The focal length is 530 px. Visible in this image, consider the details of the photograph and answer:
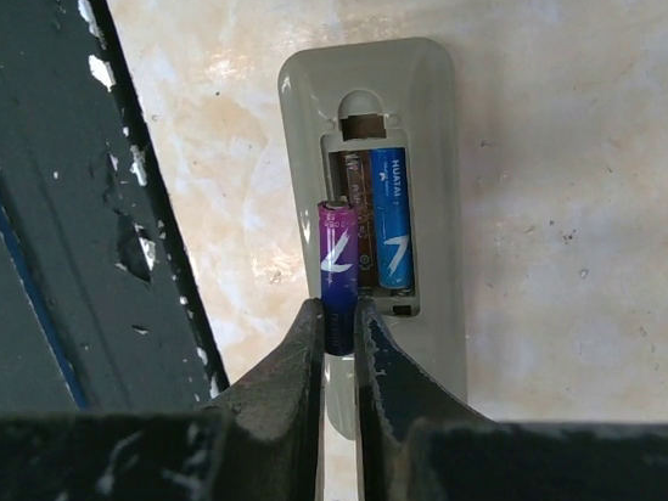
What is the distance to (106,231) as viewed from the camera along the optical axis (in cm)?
19.4

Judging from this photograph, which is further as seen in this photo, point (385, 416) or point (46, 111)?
point (46, 111)

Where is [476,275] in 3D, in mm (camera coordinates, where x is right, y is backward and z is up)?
(47, -172, -8)

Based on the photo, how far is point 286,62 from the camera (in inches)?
5.66

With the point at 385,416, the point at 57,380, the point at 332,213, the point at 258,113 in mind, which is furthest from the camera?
the point at 57,380

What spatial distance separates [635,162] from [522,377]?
0.266 feet

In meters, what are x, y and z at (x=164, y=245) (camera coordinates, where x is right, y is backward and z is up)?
(-0.061, -0.192, 0.002)

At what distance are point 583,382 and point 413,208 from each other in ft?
0.30

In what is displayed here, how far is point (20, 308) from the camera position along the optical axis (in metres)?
0.21

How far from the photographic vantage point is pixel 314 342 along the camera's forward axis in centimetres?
11.1

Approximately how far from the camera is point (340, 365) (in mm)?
175

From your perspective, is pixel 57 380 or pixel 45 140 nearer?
pixel 45 140

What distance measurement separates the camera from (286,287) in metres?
0.19

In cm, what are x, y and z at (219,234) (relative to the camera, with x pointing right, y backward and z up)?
(-4.0, -18.7, 0.6)

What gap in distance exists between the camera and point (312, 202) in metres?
0.15

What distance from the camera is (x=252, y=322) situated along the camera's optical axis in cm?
19.8

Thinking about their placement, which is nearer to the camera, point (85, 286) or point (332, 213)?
point (332, 213)

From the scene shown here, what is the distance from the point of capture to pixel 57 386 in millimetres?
223

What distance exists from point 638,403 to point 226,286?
0.493 ft

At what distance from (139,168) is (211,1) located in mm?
61

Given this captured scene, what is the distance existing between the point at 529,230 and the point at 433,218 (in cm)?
3.6

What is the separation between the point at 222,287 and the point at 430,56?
11.0cm

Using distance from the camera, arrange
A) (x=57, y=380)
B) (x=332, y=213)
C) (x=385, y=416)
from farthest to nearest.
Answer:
(x=57, y=380) → (x=332, y=213) → (x=385, y=416)
